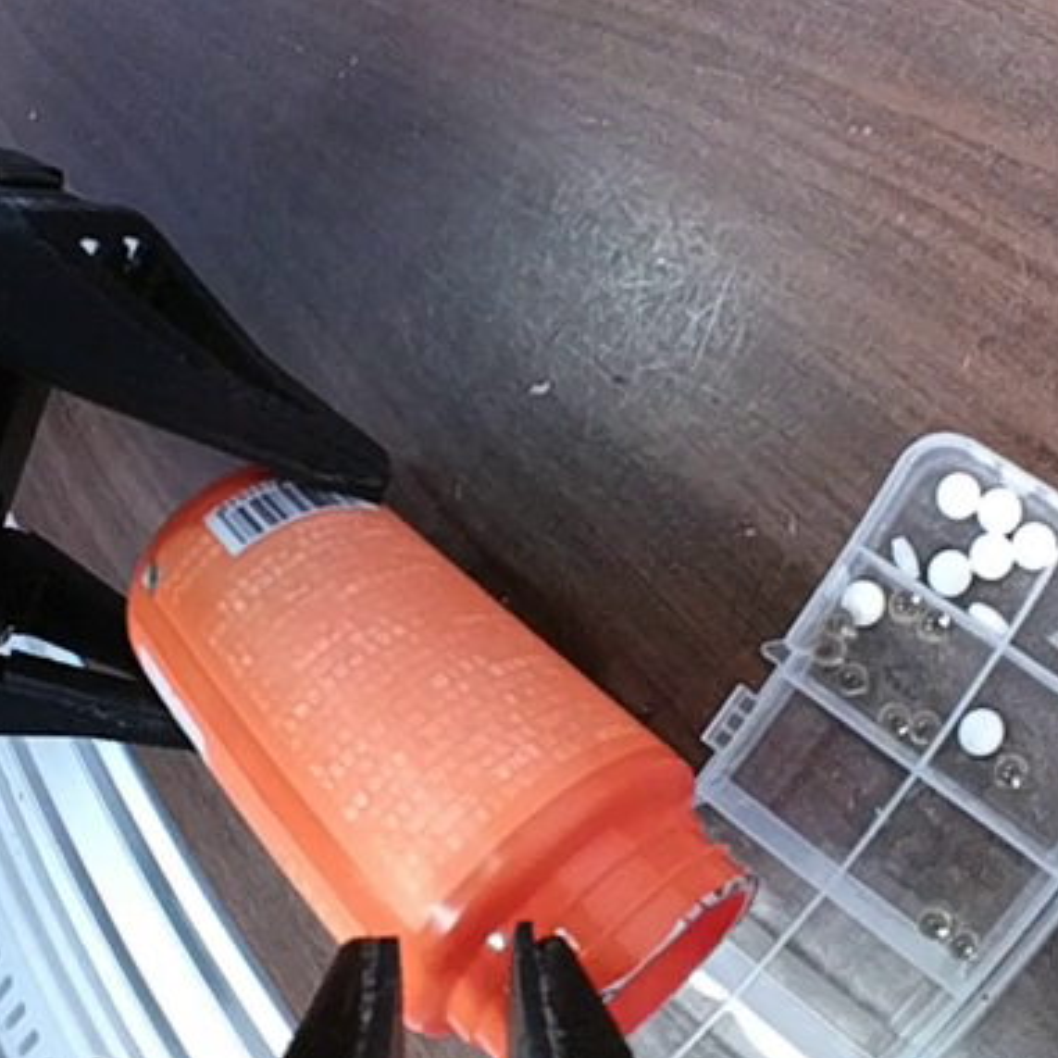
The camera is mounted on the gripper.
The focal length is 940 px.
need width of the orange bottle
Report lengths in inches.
1.9 inches
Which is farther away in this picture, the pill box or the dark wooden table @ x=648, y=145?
the dark wooden table
